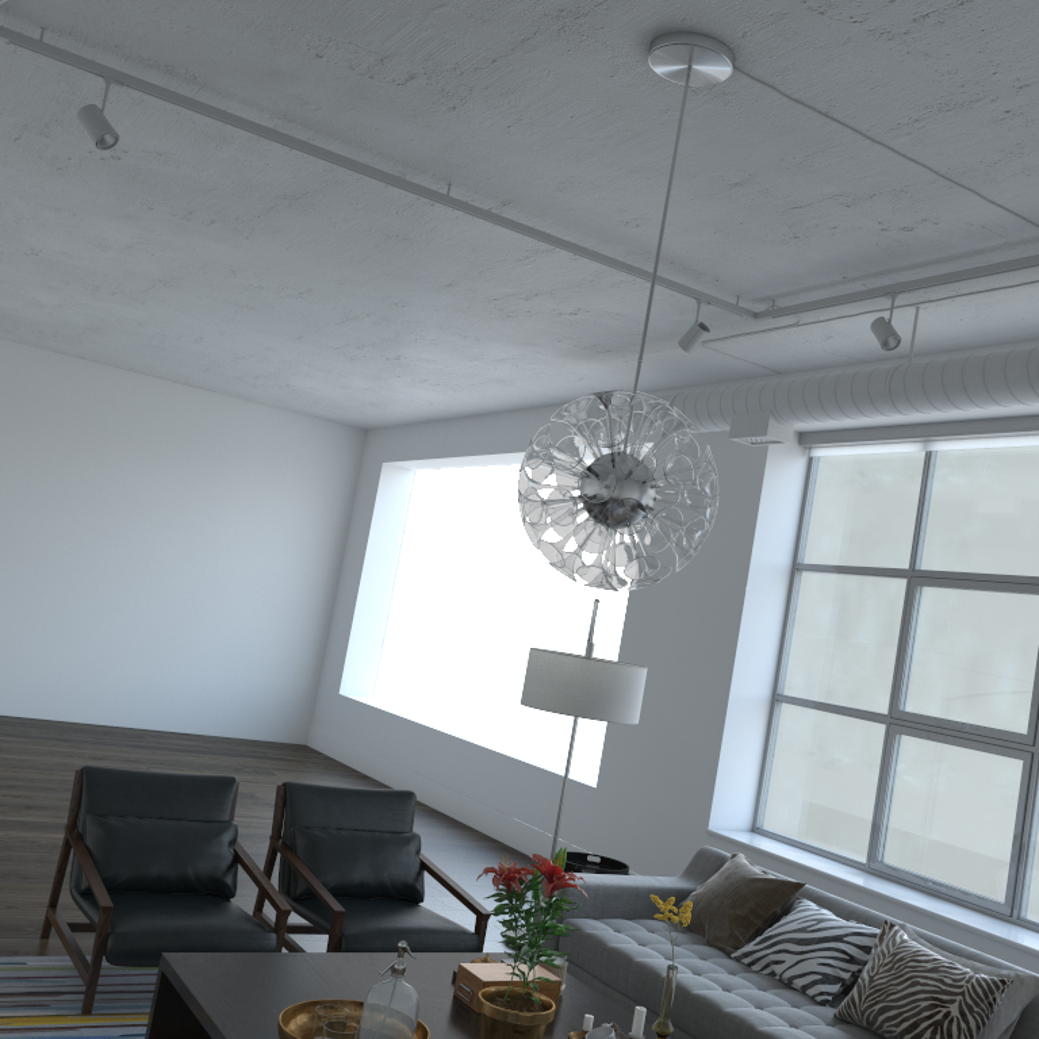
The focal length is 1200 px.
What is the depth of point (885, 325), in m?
4.897
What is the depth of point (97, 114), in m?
4.060
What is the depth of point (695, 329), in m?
5.450
